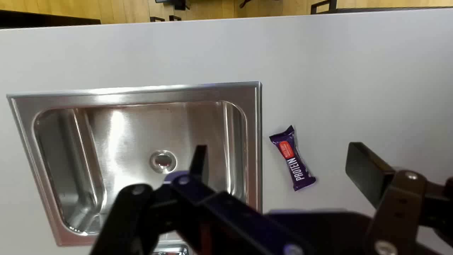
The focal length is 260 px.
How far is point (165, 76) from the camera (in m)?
0.487
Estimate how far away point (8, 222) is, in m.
0.598
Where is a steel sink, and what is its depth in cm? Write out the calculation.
Position in the image: (253, 141)
Edge pixels: (31, 171), (261, 157)
Apparent span = √((261 - 31)² + (171 - 157)²) = 230 px
True span ≈ 49.1 cm
Depth = focal length · true span / apparent span = 260 · 49.1 / 230 = 55.5 cm
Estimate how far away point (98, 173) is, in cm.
66.2
